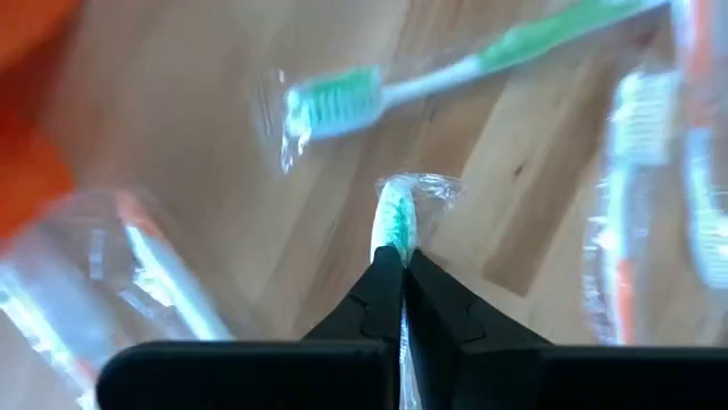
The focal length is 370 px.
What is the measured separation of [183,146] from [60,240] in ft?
0.136

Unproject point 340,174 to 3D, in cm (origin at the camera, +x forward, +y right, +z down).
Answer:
(11.5, -0.8, -1.0)

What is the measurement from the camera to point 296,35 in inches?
4.34

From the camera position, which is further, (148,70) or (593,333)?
(593,333)

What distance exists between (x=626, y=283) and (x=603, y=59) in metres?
0.080

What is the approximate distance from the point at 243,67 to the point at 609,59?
122 mm

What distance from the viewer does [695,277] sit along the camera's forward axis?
0.448ft

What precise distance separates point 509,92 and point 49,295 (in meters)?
0.150

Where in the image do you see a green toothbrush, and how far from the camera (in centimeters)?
(396, 219), 11.3 centimeters

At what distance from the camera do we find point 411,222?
0.376 feet

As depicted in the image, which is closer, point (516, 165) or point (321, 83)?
point (321, 83)

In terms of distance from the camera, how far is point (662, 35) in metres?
0.125

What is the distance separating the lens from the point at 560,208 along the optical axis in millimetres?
128

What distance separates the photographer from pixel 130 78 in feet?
0.338

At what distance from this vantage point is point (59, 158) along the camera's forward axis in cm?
10.1

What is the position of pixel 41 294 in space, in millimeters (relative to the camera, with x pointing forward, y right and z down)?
(100, -89, 24)

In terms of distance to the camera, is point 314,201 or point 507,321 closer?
point 507,321

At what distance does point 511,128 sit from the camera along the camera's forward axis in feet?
0.405
